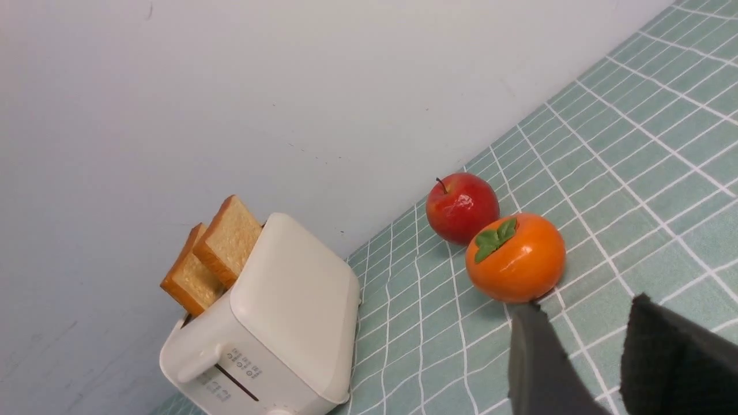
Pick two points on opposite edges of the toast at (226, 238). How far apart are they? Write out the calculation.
Real size ≈ 5.3 cm
Edge pixels: (208, 227), (249, 254)
Size in pixels = √((249 − 208)² + (254 − 227)²) = 49 px
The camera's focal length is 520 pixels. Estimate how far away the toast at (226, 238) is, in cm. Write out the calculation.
Depth = focal length × real size / size in pixels = 520 × 5.3 / 49 = 56.2 cm
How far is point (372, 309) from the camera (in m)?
0.67
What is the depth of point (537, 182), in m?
0.60
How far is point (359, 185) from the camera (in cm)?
81.5
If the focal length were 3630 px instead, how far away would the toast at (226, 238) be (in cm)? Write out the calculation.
Depth = focal length × real size / size in pixels = 3630 × 5.3 / 49 = 392.6 cm
